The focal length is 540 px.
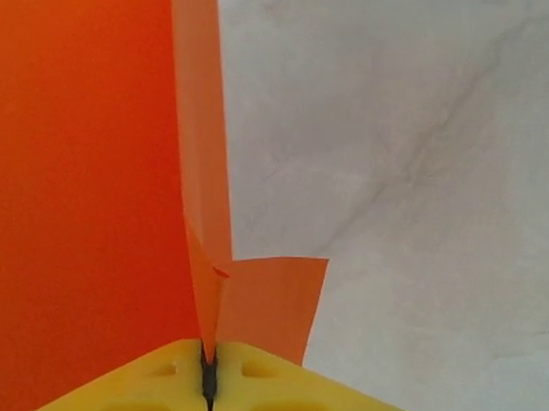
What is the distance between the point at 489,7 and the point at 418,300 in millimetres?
106

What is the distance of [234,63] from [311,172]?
0.211ft

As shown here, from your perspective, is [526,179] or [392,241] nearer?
[526,179]

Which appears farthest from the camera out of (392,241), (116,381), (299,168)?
(299,168)

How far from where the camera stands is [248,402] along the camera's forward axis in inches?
2.84

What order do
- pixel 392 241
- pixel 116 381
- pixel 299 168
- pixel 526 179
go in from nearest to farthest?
pixel 116 381 < pixel 526 179 < pixel 392 241 < pixel 299 168

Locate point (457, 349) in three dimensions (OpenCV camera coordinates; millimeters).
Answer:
(62, 49, 196)

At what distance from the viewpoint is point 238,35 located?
24.5 cm

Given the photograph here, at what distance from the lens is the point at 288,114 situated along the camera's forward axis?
0.760 feet

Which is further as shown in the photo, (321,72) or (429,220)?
(321,72)

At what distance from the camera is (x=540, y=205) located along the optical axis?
0.185m

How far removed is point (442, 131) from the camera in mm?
200

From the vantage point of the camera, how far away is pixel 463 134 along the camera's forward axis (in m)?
0.197

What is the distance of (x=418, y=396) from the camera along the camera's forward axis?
20.2 cm

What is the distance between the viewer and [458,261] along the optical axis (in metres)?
0.197

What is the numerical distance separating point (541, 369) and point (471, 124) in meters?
0.082

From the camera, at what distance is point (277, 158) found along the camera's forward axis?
9.19 inches

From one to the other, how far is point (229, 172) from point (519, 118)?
0.117 m

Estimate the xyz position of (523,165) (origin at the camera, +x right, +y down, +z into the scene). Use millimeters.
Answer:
(81, -14, 188)

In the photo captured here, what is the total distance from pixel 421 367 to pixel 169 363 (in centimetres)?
14.2

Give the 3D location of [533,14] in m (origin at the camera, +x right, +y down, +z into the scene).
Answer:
(0.086, -0.064, 0.187)

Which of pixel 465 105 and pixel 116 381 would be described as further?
pixel 465 105

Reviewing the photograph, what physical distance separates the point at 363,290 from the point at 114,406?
6.02 inches
